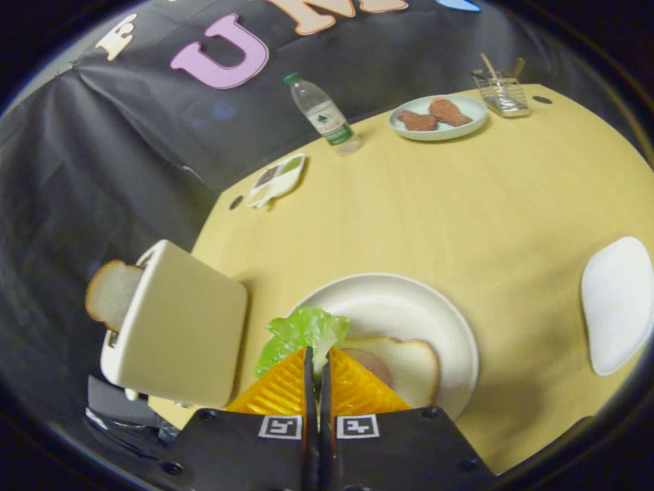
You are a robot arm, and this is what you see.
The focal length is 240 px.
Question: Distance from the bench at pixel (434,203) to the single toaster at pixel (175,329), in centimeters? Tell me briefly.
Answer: Roughly 36.4 cm.

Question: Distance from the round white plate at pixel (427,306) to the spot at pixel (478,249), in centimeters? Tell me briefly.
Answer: Roughly 9.3 cm.

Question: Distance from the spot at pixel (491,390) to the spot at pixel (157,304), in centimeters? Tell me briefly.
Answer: Roughly 34.0 cm.

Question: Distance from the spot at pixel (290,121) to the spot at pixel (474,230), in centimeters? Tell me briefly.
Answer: Roughly 69.1 cm.

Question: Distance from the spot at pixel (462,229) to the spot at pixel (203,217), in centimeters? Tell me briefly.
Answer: Roughly 89.2 cm.

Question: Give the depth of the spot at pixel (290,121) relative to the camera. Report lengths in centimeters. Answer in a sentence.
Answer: It's roughly 68.6 cm from the lens.

